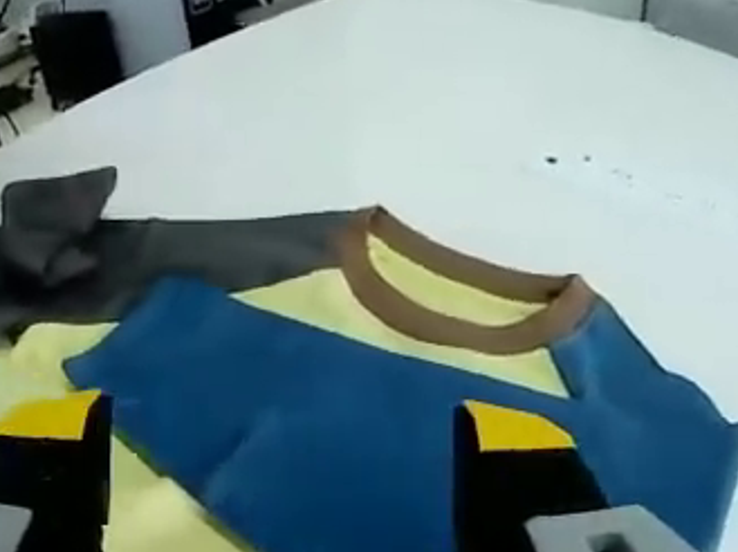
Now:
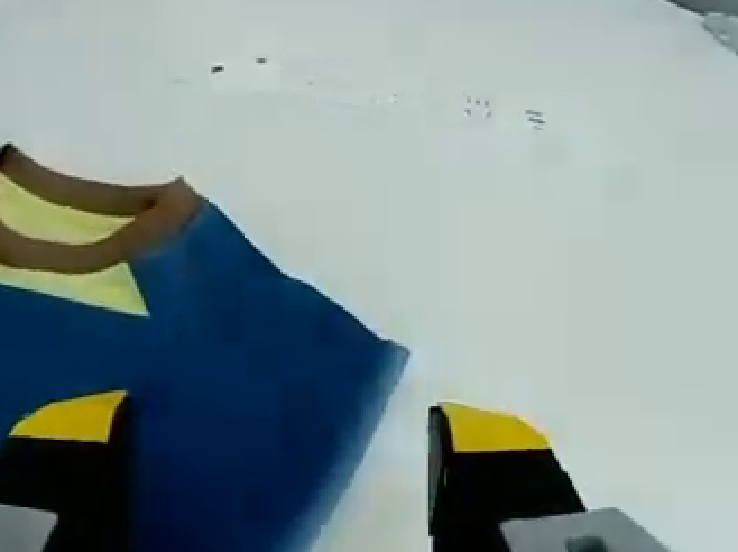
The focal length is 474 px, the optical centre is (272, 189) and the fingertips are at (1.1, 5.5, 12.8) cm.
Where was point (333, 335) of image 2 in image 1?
[703, 424]
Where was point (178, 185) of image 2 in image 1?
[575, 280]
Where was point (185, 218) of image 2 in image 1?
[585, 311]
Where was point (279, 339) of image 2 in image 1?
[670, 423]
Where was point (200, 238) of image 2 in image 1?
[600, 331]
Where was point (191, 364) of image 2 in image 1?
[613, 441]
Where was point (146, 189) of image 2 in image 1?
[544, 278]
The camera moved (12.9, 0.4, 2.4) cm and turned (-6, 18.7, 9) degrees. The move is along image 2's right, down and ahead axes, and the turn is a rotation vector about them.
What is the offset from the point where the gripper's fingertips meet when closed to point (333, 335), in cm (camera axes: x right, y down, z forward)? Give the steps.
Same point in image 1: (703, 424)
Lens distortion: too large to triangulate
Estimated depth: about 16.8 cm
Right of the camera: about 2.2 cm
Down from the camera: about 5.4 cm
From the fingertips = (right, down, depth) - fingertips = (2.2, 5.4, 16.8) - (1.1, 5.5, 12.8) = (1.1, -0.1, 4.0) cm
Would the fingertips close on that exact spot? no
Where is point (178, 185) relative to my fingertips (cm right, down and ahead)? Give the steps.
Same point in image 1: (575, 280)
Lens distortion: too large to triangulate
Estimated depth: about 22.7 cm
Right of the camera = (x - centre x) * depth / focal length = (178 - 272) * 22.7 / 474 = -4.5 cm
Down from the camera = (y - centre y) * depth / focal length = (185 - 189) * 22.7 / 474 = -0.2 cm
From the fingertips = (right, down, depth) - fingertips = (-4.5, -0.2, 22.7) - (1.1, 5.5, 12.8) = (-5.6, -5.7, 9.9) cm
Would the fingertips close on that exact spot? no
